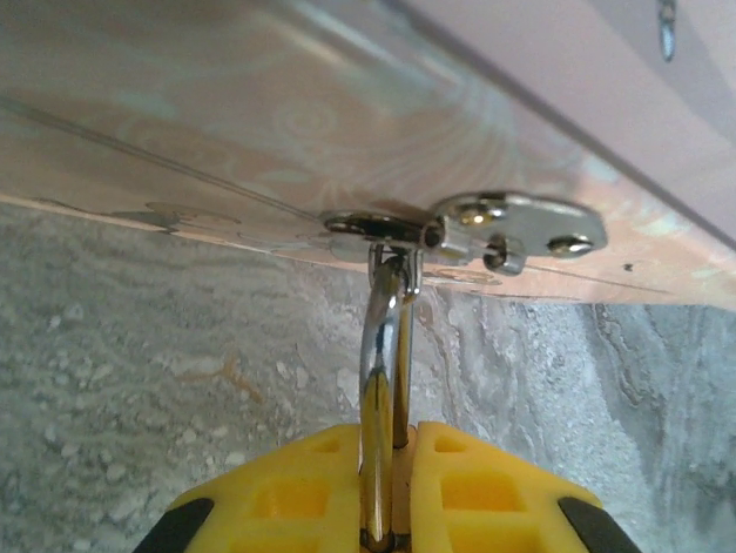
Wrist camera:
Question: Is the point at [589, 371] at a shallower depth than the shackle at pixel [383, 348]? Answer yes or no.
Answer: No.

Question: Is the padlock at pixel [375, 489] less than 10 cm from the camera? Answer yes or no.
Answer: Yes.

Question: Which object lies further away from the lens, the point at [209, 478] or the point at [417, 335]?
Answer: The point at [417, 335].

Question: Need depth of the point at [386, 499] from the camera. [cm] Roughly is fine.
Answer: 7 cm.

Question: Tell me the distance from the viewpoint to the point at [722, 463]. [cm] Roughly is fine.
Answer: 35 cm.

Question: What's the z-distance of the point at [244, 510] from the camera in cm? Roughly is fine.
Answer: 6 cm.

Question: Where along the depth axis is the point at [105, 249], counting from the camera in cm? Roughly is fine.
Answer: 9 cm.

